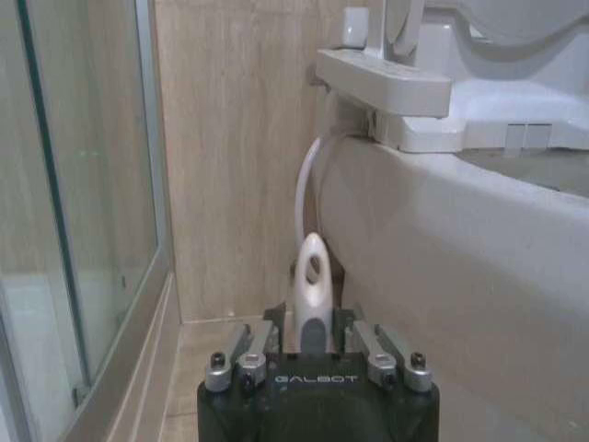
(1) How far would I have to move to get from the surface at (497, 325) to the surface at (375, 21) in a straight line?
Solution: approximately 39.8 cm
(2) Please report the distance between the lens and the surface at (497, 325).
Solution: approximately 28.8 cm
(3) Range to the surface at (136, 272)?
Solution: approximately 61.8 cm
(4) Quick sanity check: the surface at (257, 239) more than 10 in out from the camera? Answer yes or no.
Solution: yes
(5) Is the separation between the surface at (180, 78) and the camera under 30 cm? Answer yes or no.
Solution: no
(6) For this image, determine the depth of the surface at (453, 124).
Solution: approximately 40.2 cm
